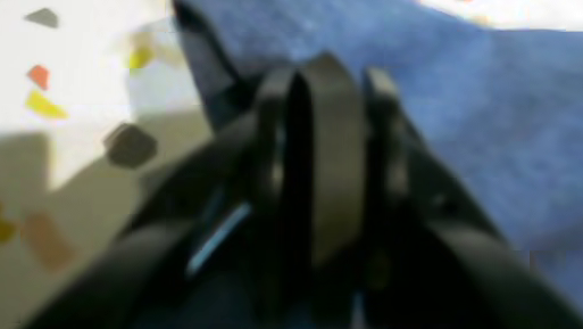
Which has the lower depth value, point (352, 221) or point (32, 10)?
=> The closer one is point (352, 221).
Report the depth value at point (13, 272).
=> 16.1 centimetres.
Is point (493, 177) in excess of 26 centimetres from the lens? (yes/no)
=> No.
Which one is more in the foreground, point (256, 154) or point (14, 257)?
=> Pretty sure it's point (256, 154).
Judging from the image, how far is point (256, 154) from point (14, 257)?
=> 9.6 centimetres
